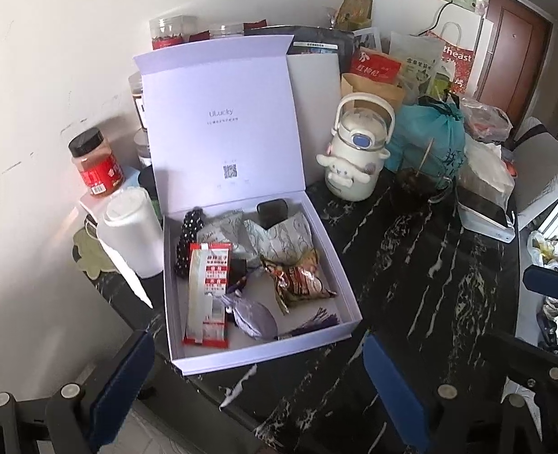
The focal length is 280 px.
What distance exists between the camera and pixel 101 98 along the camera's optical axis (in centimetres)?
36.8

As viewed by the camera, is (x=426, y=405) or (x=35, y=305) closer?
(x=426, y=405)

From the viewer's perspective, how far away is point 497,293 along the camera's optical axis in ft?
1.311

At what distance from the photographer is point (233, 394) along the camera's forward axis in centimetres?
29.4

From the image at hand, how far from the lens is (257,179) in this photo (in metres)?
0.422

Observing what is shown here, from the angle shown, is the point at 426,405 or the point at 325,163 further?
the point at 325,163

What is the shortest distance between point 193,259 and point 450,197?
1.840 ft

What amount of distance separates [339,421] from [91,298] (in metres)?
0.573

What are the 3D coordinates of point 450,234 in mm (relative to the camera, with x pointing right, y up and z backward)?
(344, -8, -484)

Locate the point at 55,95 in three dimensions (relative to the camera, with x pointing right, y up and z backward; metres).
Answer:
(-0.336, 0.215, -0.293)

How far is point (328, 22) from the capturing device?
2.383 ft

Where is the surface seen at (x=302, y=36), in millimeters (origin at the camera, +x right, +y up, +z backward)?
(52, 380, -465)

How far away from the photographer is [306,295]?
352mm

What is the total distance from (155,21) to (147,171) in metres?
0.272

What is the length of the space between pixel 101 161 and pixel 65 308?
35.0cm

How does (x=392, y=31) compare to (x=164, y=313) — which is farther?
(x=392, y=31)

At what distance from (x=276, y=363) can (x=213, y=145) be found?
316 millimetres

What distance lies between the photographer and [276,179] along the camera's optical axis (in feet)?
1.409

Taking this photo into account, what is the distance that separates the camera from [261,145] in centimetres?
41.2

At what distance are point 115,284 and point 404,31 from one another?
3.255 ft

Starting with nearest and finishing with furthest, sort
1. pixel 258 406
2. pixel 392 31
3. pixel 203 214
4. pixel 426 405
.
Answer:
pixel 426 405 < pixel 258 406 < pixel 203 214 < pixel 392 31

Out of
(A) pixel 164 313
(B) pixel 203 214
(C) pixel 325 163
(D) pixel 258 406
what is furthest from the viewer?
(C) pixel 325 163

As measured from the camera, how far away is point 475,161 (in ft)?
1.631
